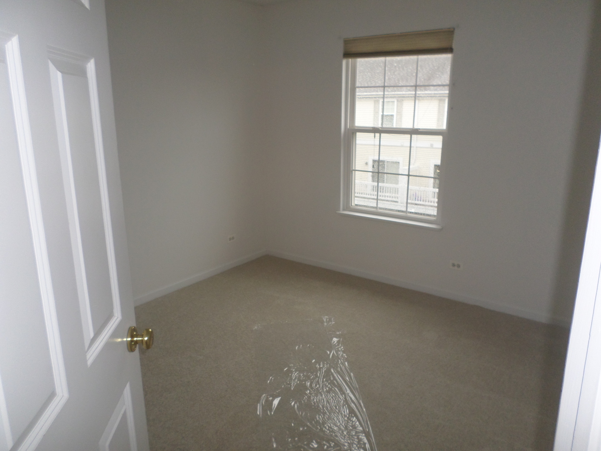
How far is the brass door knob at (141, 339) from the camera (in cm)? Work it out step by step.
Endpoints: (126, 338), (153, 338)
Real size ≈ 7.1 cm
Size in pixels = 153 - 126 = 27 px
Focal length ≈ 430 px
Distance = focal length · real size / size in pixels = 430 · 7.1 / 27 = 113.1 cm
